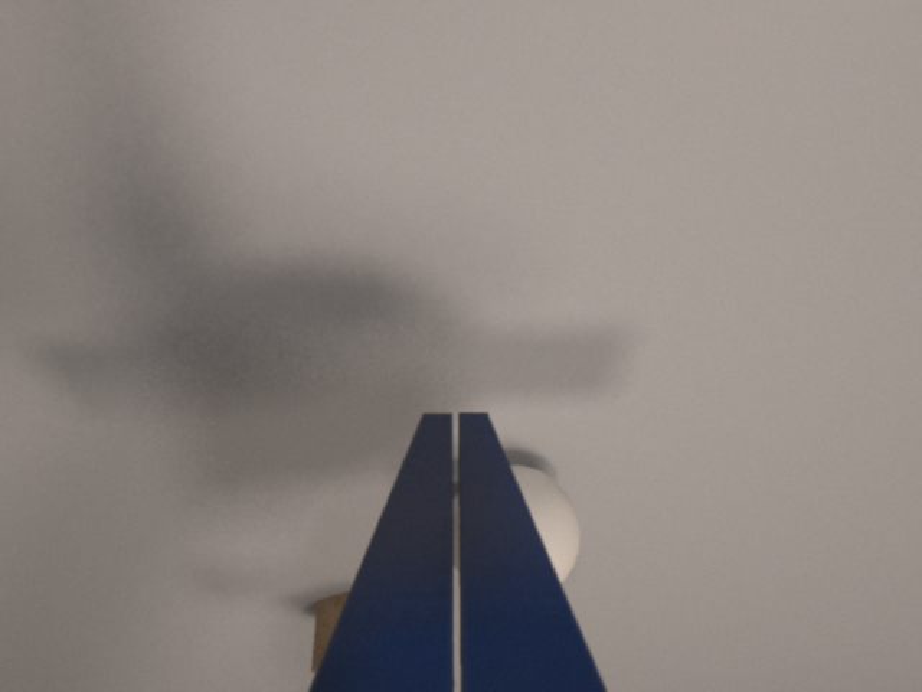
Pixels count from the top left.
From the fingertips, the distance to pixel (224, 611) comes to 8.4 inches.
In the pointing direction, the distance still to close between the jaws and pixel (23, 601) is 1.0 inches.
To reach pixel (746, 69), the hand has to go right.
